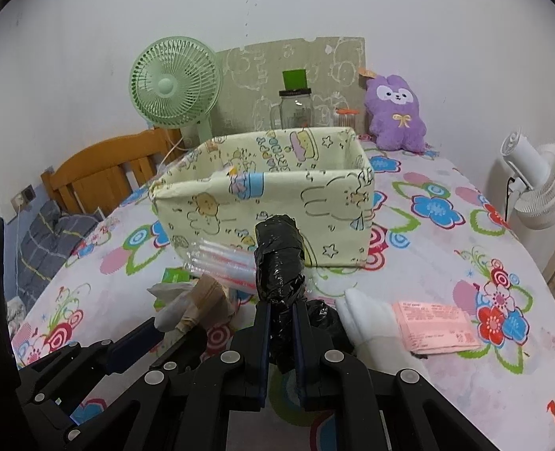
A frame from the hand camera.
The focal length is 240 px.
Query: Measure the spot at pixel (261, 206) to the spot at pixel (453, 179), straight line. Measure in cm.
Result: Roughly 37.1 cm.
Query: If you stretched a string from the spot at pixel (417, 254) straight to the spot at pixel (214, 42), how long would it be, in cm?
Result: They're about 70.0 cm apart.
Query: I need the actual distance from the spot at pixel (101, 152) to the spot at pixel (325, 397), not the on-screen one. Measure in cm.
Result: Around 102.0 cm.
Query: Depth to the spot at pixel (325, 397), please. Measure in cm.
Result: The depth is 5.9 cm.
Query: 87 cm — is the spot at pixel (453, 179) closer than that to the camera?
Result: Yes
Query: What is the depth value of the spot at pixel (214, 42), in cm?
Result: Somewhere near 52.6 cm.
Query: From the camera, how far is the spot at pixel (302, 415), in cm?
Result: Approximately 11.9 cm.
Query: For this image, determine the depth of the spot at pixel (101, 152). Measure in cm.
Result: 72.9 cm, roughly.
